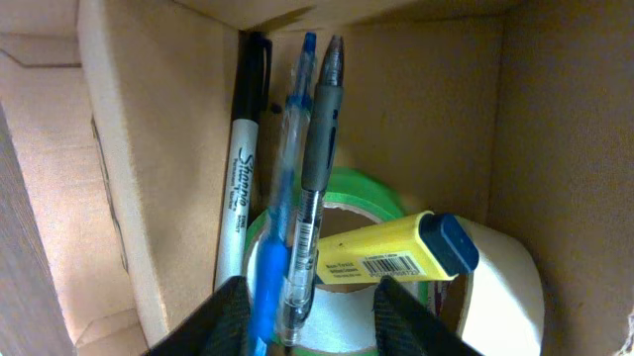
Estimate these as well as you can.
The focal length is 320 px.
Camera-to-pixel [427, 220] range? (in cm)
10.9 centimetres.
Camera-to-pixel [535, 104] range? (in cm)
12.8 centimetres.
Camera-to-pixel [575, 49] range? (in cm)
10.5 centimetres.
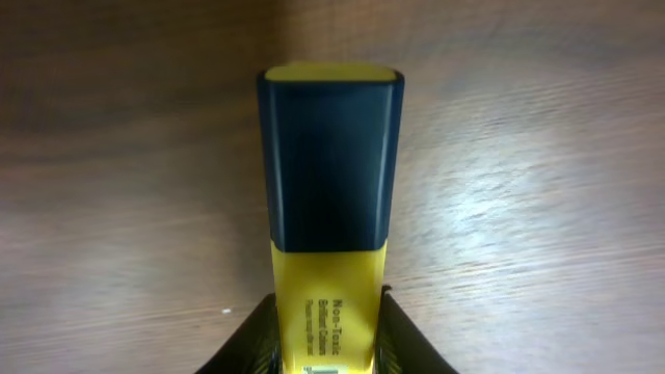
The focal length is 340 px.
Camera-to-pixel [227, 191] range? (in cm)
10.8 centimetres.
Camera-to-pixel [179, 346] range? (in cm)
14.2 centimetres.
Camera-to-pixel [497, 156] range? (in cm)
10.6 centimetres.
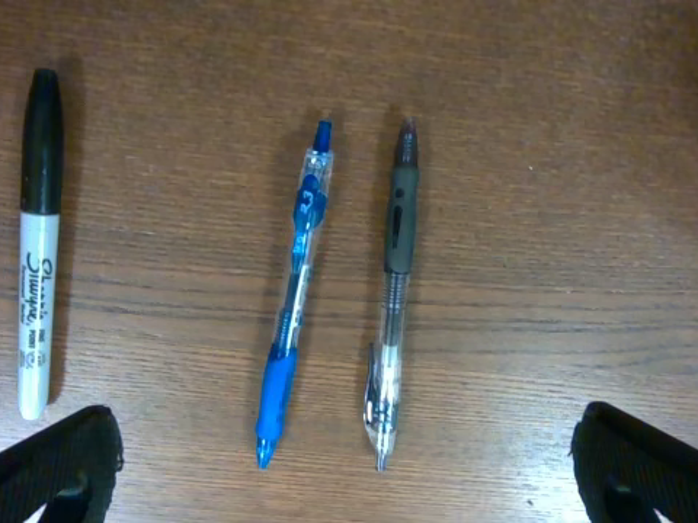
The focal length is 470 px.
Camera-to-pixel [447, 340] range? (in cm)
19.7 centimetres.
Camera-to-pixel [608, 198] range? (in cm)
18.6 centimetres.
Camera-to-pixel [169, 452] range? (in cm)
20.5 centimetres.
